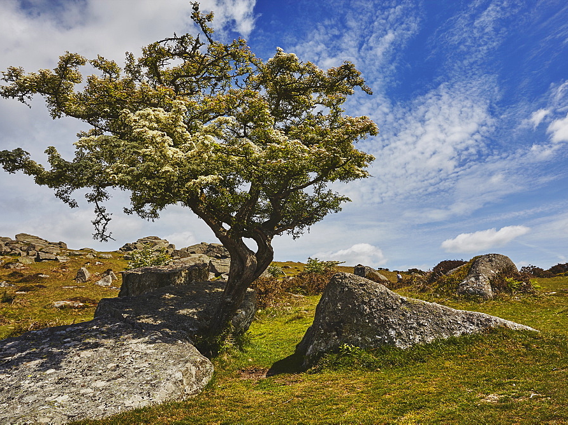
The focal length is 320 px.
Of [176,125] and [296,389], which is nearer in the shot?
[296,389]

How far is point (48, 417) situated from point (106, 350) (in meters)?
4.63

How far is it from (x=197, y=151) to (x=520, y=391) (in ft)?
54.2

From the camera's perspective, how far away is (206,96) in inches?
878

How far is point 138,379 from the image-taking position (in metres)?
13.5

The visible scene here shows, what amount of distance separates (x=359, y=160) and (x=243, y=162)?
8.09 meters

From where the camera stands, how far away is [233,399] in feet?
42.7

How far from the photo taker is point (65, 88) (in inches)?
848

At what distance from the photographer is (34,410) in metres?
11.3

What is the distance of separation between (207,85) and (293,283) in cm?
2982

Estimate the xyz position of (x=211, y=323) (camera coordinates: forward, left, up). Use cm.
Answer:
(2143, 484, -746)

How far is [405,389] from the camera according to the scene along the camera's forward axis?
12.0 m

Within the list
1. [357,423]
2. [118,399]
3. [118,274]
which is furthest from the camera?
[118,274]

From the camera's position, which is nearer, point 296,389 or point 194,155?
point 296,389

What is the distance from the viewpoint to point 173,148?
16.4 m

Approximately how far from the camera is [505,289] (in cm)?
2658

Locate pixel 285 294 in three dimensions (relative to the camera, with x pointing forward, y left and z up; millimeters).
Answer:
(39629, -156, -10246)

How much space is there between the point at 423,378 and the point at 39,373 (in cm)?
1605

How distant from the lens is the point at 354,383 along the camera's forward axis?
13.1m

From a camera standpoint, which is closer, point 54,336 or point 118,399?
point 118,399

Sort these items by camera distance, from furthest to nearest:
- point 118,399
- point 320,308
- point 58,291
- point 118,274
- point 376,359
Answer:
point 118,274, point 58,291, point 320,308, point 376,359, point 118,399

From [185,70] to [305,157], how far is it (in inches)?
474

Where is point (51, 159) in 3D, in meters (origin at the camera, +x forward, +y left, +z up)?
(20.21, 14.64, 3.37)
